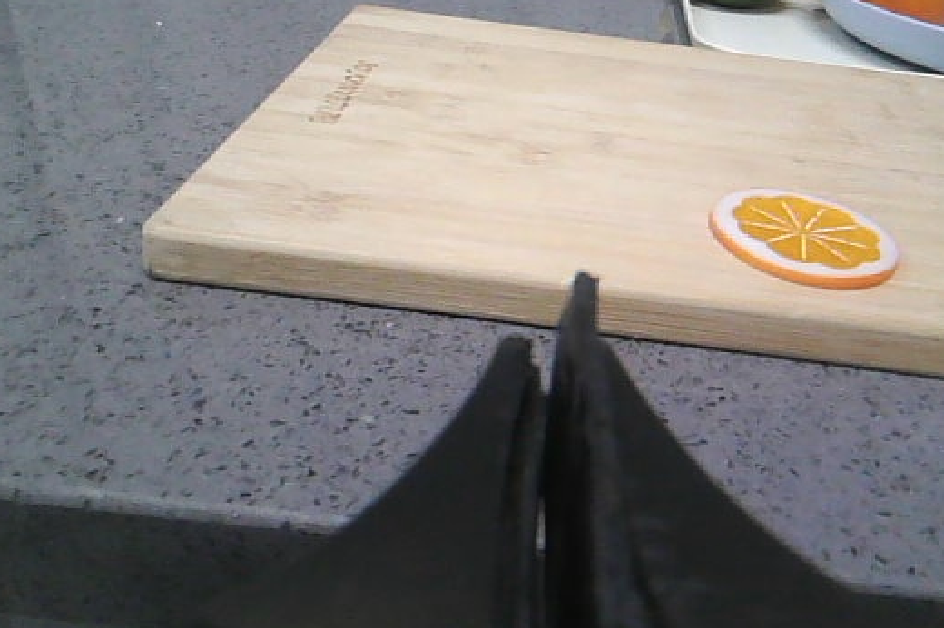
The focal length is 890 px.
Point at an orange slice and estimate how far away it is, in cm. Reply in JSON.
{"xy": [806, 236], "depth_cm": 28.1}
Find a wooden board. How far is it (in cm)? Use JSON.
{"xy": [598, 169], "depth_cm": 31.8}
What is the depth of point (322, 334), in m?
0.24
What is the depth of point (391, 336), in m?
0.24
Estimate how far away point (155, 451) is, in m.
0.20
